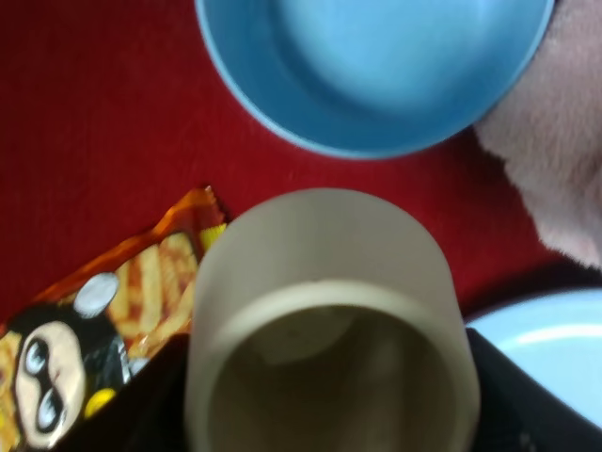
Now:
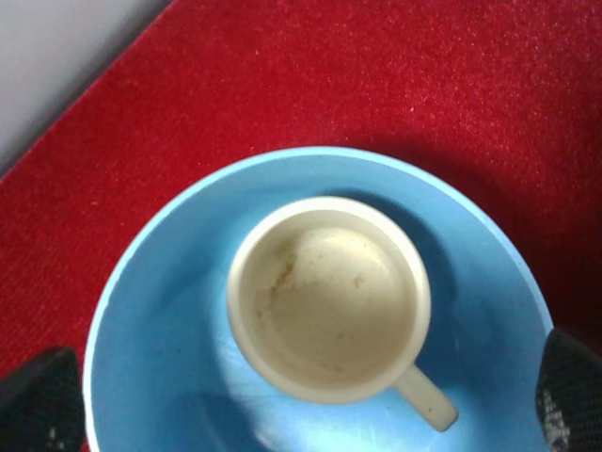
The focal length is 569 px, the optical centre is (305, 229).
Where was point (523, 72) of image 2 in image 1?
out of view
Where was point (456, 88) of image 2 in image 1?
out of view
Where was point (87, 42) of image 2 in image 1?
out of view
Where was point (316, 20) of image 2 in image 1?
out of view
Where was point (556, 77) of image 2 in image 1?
out of view
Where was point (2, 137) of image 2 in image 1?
out of view
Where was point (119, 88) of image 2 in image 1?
out of view
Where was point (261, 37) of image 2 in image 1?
out of view
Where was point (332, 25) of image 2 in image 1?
out of view
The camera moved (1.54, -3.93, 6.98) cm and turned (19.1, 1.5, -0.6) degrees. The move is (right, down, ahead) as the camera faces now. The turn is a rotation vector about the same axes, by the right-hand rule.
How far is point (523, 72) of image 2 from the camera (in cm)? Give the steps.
Match in image 1: out of view, so can't triangulate
Depth by eye ≈ 18.0 cm
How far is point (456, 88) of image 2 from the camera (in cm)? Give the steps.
Match in image 1: out of view, so can't triangulate
Depth by eye ≈ 18.2 cm
